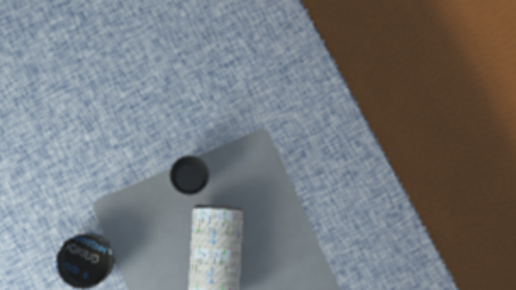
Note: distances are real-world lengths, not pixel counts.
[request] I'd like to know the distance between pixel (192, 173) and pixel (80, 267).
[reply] around 20 centimeters
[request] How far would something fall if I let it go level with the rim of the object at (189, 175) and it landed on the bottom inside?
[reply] around 5 centimeters
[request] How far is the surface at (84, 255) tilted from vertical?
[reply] around 90 degrees
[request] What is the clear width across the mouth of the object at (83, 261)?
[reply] around 7 centimeters
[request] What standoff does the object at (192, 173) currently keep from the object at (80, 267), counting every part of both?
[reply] around 11 centimeters
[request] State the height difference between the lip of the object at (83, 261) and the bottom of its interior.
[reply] around 5 centimeters
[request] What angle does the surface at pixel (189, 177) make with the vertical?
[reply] around 90 degrees
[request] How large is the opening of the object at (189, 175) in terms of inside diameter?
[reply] around 5 centimeters
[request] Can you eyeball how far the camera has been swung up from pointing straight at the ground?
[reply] around 8 degrees
